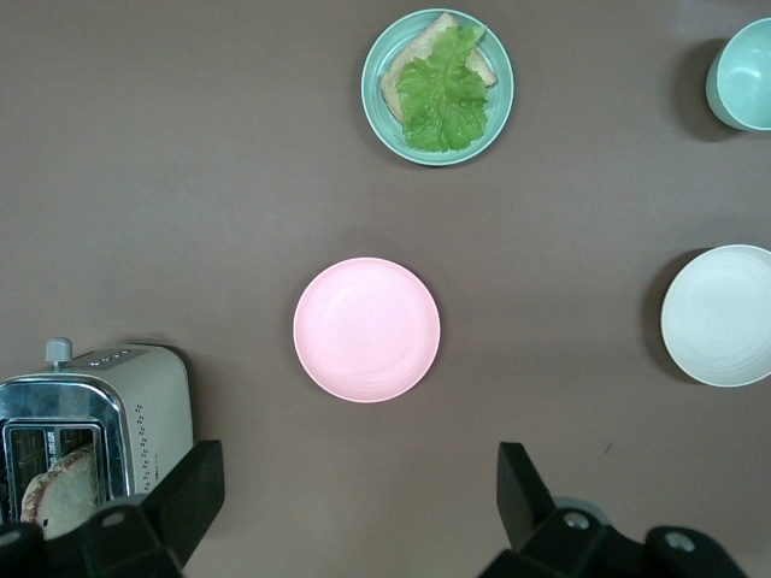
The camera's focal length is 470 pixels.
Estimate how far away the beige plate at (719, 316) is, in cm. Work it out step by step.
True size ≈ 18.8 cm
Edge pixels: (715, 248), (715, 385)
Apparent size = 385 − 248 = 137 px
Distance = focal length × true size / apparent size = 470 × 18.8 / 137 = 64.5 cm
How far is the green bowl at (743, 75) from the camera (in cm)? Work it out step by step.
True size ≈ 11.5 cm
Edge pixels: (737, 33), (737, 129)
Apparent size = 129 − 33 = 96 px
Distance = focal length × true size / apparent size = 470 × 11.5 / 96 = 56.3 cm
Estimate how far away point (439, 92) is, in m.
0.598
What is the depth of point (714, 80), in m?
0.591
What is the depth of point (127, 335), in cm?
65.3
